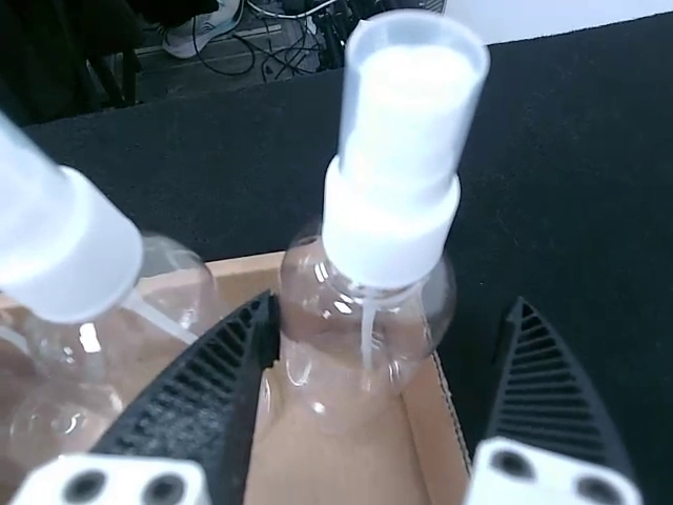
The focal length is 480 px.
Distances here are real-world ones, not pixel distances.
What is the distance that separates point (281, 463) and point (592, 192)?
165mm

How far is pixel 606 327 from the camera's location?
0.178m

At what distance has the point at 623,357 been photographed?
17.3 cm

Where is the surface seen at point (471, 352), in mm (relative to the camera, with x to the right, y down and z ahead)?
(51, 39, 175)

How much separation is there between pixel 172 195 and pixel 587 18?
1.241ft

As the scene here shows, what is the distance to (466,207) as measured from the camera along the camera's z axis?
0.666ft

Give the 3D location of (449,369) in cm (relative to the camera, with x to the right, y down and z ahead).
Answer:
(4.3, 4.4, 17.3)

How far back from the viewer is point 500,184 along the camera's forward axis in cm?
20.7

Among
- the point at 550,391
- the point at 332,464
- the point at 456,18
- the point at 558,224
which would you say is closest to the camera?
the point at 550,391

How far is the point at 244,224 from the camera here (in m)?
0.198

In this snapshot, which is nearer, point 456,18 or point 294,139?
point 294,139

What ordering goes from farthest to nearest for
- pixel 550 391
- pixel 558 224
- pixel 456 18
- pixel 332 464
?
pixel 456 18 → pixel 558 224 → pixel 332 464 → pixel 550 391

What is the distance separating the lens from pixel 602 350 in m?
0.175

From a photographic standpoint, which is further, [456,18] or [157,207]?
[456,18]

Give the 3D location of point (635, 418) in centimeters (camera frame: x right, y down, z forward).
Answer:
(10.4, 5.9, 16.4)

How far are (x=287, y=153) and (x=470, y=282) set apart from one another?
0.096 meters

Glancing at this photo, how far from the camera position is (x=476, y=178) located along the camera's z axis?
0.209m

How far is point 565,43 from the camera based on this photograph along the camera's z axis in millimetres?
236

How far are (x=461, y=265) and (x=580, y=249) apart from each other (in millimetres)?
49

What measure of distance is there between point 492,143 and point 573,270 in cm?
6.5

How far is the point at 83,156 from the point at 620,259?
233 millimetres

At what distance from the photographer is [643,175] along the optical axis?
0.678 ft

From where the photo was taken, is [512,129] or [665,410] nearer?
[665,410]
